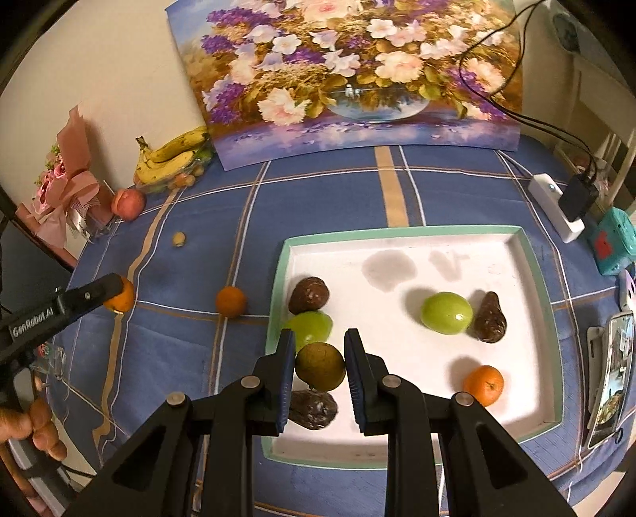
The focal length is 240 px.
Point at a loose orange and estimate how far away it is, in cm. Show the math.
Pixel: (231, 301)
Endpoints: (231, 286), (231, 319)
Apparent size = 319 - 286 = 33 px
Physical size ≈ 3.7 cm
Distance = focal length · physical size / apparent size = 240 · 3.7 / 33 = 26.9 cm
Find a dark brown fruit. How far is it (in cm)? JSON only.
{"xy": [309, 295], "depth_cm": 23.4}
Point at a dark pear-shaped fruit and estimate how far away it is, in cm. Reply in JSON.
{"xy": [491, 318], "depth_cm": 17.9}
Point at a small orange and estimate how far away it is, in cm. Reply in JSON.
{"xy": [483, 385], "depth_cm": 15.3}
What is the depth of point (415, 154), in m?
0.34
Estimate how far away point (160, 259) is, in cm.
35.2
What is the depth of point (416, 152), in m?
0.35
